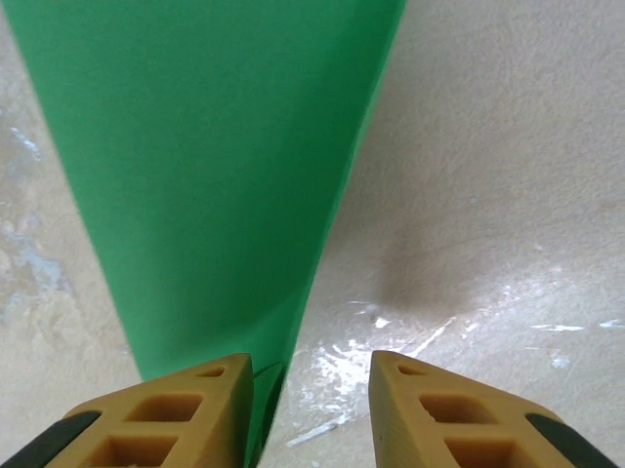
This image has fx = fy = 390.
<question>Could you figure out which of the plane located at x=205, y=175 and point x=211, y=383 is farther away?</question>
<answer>In this photo, of the plane located at x=205, y=175 and point x=211, y=383, the more distant one is the plane located at x=205, y=175.</answer>
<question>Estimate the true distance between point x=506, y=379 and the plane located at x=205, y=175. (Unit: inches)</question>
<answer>Measured point to point, point x=506, y=379 and the plane located at x=205, y=175 are 4.1in apart.</answer>
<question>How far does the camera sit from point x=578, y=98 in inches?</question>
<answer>From where the picture was taken, point x=578, y=98 is about 3.4in away.</answer>
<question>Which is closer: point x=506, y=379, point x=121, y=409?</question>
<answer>Depth-wise, of point x=506, y=379 and point x=121, y=409, the nearer is point x=121, y=409.</answer>
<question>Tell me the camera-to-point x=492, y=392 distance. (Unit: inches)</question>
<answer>The z-distance from the camera to point x=492, y=392 is 2.8in.</answer>
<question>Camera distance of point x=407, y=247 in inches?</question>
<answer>Point x=407, y=247 is at a depth of 4.1in.</answer>
